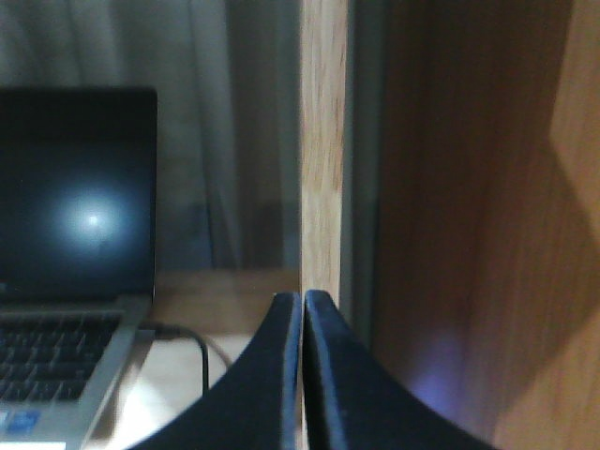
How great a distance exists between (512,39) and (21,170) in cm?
46.6

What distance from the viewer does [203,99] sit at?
572 millimetres

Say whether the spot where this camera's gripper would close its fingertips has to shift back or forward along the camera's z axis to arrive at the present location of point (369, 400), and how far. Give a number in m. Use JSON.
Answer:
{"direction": "back", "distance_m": 0.050}

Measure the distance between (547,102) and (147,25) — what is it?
44.5 centimetres

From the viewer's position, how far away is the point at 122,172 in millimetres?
496

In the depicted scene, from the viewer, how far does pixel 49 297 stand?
0.464 meters

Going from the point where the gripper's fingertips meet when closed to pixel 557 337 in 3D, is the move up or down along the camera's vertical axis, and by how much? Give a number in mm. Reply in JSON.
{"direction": "down", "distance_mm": 53}

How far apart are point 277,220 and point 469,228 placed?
31.2 centimetres

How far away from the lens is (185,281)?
0.507m

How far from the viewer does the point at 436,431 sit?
0.201 ft

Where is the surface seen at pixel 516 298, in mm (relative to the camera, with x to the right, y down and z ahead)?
(158, 64, 339)

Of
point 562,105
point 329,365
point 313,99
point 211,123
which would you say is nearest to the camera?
point 329,365

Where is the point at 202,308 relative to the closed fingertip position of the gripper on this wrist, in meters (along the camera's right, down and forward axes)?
(-0.094, 0.067, 0.338)

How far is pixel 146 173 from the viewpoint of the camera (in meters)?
0.502

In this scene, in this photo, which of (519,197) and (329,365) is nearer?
(329,365)

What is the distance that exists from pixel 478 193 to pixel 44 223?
0.421m

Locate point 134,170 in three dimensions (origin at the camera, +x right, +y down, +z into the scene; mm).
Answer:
(-176, -43, 500)

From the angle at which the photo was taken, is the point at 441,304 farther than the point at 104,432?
Yes

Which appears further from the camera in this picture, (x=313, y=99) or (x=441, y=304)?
(x=441, y=304)

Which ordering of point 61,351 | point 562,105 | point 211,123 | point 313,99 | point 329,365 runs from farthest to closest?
point 211,123, point 61,351, point 562,105, point 313,99, point 329,365

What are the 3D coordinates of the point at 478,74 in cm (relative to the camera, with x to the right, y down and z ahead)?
(14.8, -11.2, 38.3)

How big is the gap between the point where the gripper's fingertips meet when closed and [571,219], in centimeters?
23.5

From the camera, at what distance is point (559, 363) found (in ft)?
0.995

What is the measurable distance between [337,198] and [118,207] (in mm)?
354

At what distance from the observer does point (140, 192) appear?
0.499m

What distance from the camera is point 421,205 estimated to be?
0.522 m

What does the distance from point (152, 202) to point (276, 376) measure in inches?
17.83
